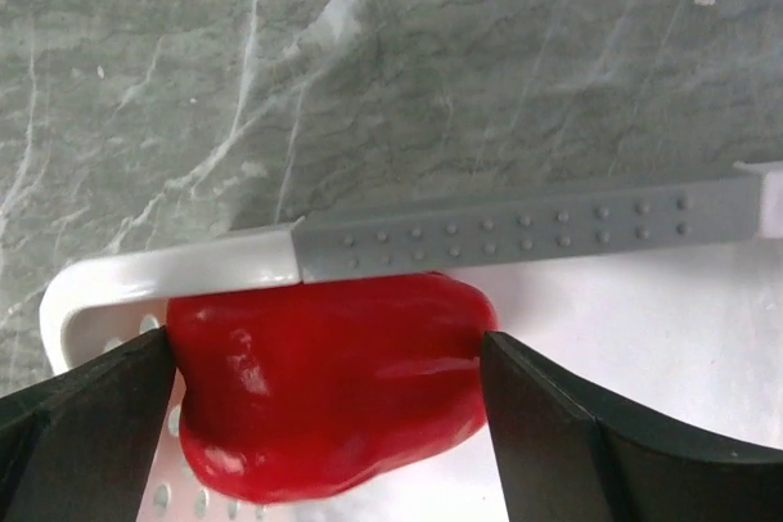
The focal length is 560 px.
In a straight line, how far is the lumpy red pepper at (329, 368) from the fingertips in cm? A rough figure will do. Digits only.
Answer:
1
